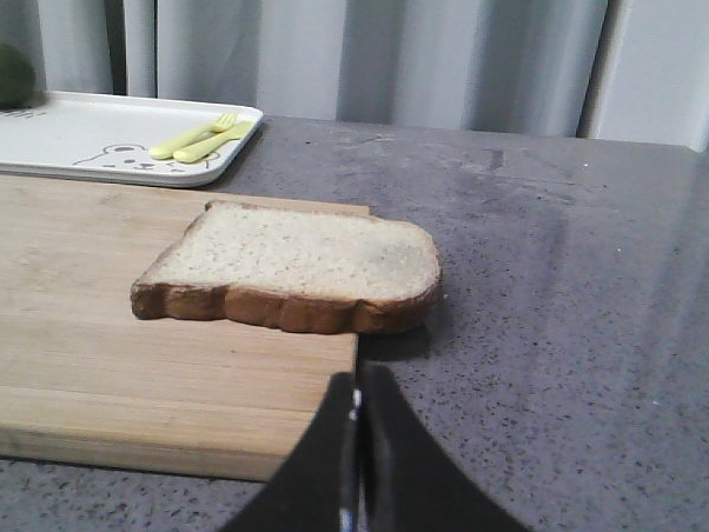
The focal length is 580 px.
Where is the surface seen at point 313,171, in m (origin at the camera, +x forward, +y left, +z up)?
(0.533, 0.037, 0.087)

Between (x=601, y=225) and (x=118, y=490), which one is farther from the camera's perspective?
(x=601, y=225)

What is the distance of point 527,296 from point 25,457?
0.854 feet

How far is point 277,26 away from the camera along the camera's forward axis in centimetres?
72.4

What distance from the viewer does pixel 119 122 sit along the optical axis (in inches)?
24.20

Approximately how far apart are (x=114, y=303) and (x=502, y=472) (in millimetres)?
187

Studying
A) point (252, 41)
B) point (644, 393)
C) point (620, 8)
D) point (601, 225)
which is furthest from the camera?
point (252, 41)

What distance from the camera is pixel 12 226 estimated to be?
0.339 metres

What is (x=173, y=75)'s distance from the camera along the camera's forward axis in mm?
713

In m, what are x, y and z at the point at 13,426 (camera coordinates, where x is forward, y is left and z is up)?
(0.202, 0.117, -0.055)

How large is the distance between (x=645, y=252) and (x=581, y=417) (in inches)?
8.21

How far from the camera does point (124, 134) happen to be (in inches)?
22.65

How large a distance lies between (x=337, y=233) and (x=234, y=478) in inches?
5.97

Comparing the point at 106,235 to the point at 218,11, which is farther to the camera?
the point at 218,11

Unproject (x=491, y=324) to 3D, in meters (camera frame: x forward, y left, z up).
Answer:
(0.311, -0.073, -0.031)

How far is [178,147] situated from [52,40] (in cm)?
32.5

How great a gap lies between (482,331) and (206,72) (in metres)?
0.569

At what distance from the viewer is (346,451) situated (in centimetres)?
8.3

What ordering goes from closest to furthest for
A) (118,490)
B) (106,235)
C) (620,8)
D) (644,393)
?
(118,490)
(644,393)
(106,235)
(620,8)

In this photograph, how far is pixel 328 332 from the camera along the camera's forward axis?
0.260 m

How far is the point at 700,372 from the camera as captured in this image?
0.931ft

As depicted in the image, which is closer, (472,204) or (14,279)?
(14,279)

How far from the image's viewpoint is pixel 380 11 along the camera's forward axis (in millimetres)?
703
